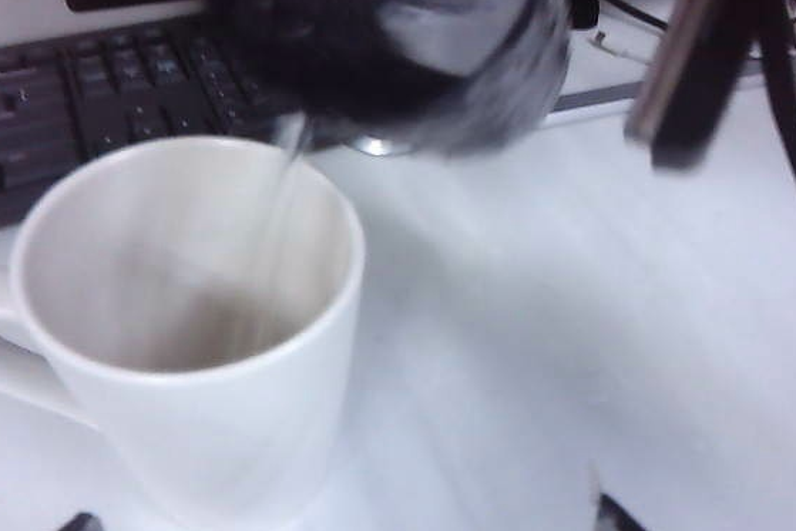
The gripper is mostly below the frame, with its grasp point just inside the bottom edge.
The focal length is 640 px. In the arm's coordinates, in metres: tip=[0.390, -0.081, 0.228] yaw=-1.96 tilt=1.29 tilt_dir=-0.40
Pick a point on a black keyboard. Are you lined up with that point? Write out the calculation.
Black keyboard: pixel (81, 94)
Spot straight below the gripper: below the image
Offset right in the image ≈ -0.158 m
Offset up in the image ≈ 0.261 m
Image right, in the arm's axes = (cos(yaw), sin(yaw)) = (cos(-1.96), sin(-1.96)) = (-0.379, -0.925)
Image up, in the arm's axes = (-sin(yaw), cos(yaw)) = (0.925, -0.379)
Move = offset right × image right + offset up × image up = -0.158 × (-0.379, -0.925) + 0.261 × (0.925, -0.379) = (0.301, 0.047) m
New position = tip + move = (0.390, -0.081) + (0.301, 0.047) = (0.691, -0.034) m
Distance to move = √(0.301² + 0.047²) = 0.305 m
Lined up (within 0.02 m)? 0.305 ≥ 0.02, so no
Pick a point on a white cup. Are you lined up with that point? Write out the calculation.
White cup: pixel (195, 350)
Spot straight below the gripper: below the image
Offset right in the image ≈ -0.062 m
Offset up in the image ≈ 0.103 m
Image right, in the arm's axes = (cos(yaw), sin(yaw)) = (cos(-1.96), sin(-1.96)) = (-0.379, -0.925)
Image up, in the arm's axes = (-sin(yaw), cos(yaw)) = (0.925, -0.379)
Move = offset right × image right + offset up × image up = -0.062 × (-0.379, -0.925) + 0.103 × (0.925, -0.379) = (0.119, 0.018) m
New position = tip + move = (0.390, -0.081) + (0.119, 0.018) = (0.509, -0.063) m
Distance to move = √(0.119² + 0.018²) = 0.120 m
Lined up (within 0.02 m)? 0.120 ≥ 0.02, so no
